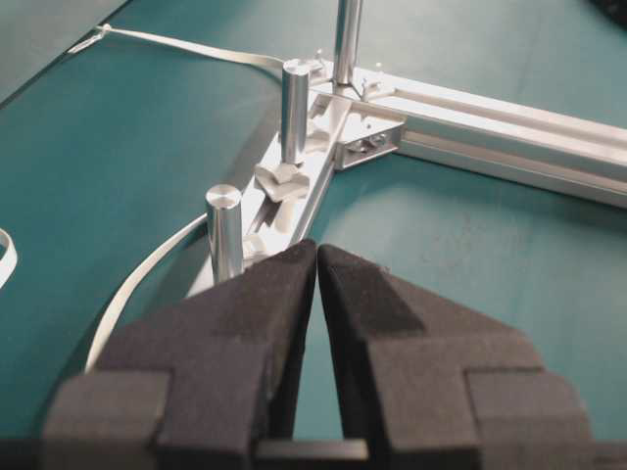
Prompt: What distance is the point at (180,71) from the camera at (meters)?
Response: 0.382 meters

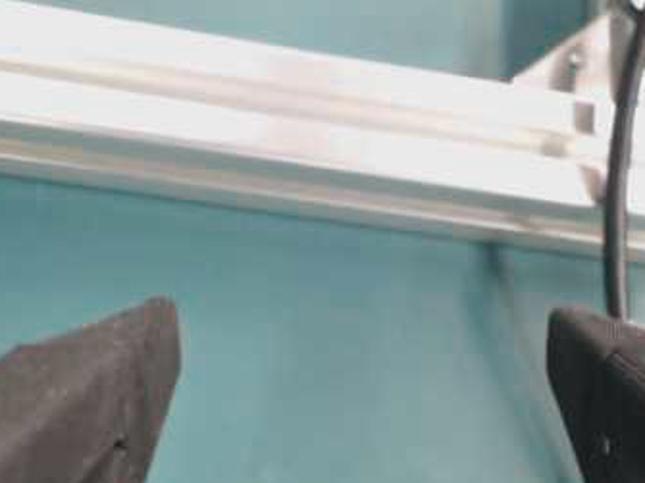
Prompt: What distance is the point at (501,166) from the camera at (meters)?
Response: 0.289 meters

